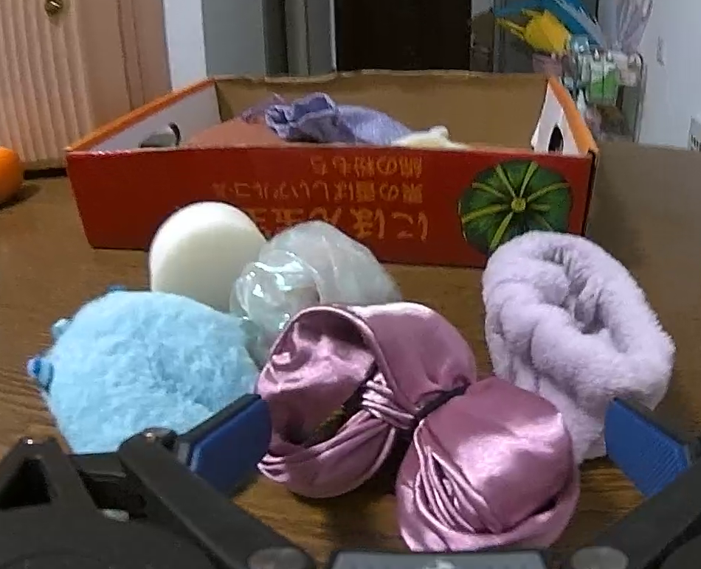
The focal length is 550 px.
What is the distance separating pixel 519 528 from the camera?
110 mm

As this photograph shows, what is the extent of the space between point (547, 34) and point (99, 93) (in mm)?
2322

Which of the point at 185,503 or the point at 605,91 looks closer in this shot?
the point at 185,503

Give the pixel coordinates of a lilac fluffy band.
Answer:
(572, 323)

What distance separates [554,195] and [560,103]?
0.153 m

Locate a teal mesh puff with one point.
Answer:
[307,282]

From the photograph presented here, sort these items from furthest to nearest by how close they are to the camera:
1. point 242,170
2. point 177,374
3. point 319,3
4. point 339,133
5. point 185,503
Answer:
point 319,3
point 339,133
point 242,170
point 177,374
point 185,503

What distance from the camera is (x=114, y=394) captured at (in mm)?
176

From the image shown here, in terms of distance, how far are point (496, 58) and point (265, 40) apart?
1542 mm

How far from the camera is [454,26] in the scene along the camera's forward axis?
431.8 cm

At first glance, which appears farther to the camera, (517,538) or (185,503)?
(517,538)

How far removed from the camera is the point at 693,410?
0.193m

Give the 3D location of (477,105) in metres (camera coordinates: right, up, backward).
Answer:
(0.111, 0.162, -0.470)

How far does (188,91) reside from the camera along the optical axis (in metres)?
0.474

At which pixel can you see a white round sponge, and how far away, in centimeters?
(204,256), 24.6 centimeters

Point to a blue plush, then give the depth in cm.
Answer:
[144, 374], 18.5 cm

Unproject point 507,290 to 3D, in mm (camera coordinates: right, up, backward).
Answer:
(56, -2, -193)

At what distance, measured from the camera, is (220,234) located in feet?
0.815

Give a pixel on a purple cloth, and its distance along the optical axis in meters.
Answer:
(329,120), 0.377 meters

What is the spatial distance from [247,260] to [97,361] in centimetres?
9.8

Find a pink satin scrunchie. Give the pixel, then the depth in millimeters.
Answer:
(366, 382), 141 millimeters

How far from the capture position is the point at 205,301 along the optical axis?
253 mm

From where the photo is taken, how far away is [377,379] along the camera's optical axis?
141 millimetres
